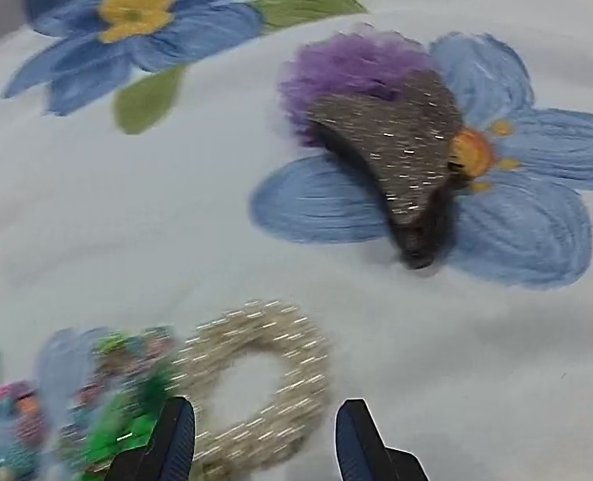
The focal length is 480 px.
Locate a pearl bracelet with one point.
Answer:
[263,368]

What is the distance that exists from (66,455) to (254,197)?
5.46 inches

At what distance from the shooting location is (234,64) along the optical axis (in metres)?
0.297

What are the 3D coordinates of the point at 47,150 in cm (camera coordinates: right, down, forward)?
(-17.3, -6.7, 30.1)

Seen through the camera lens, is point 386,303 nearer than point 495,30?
Yes

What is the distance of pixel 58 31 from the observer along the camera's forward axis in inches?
15.94

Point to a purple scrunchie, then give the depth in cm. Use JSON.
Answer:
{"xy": [341, 66], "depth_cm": 22.7}

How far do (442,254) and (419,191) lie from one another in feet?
0.087

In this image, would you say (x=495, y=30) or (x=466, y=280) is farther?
(x=495, y=30)

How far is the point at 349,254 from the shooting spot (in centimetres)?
18.3

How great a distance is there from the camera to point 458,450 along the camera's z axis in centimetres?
12.8

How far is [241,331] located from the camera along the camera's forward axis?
0.169 metres

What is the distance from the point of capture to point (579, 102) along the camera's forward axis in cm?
20.8

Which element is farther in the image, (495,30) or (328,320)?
(495,30)

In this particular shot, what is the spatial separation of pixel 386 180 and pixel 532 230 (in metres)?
0.059

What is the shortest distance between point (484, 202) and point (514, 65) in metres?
0.108

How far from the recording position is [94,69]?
35.6 centimetres

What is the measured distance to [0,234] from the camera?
26.6 cm

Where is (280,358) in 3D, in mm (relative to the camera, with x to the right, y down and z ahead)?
(-5, 41, 162)
